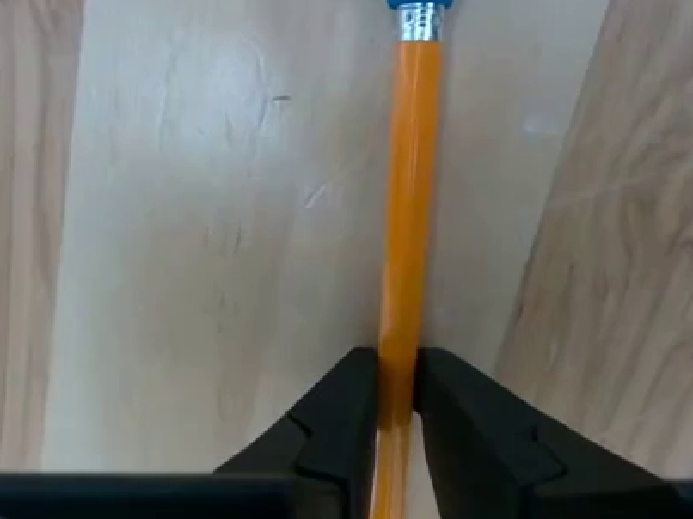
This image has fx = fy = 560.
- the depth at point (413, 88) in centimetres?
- Roughly 8 cm
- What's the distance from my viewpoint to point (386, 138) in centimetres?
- Roughly 9 cm
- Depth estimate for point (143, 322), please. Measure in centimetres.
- Roughly 10 cm
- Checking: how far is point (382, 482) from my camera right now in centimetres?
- Roughly 10 cm
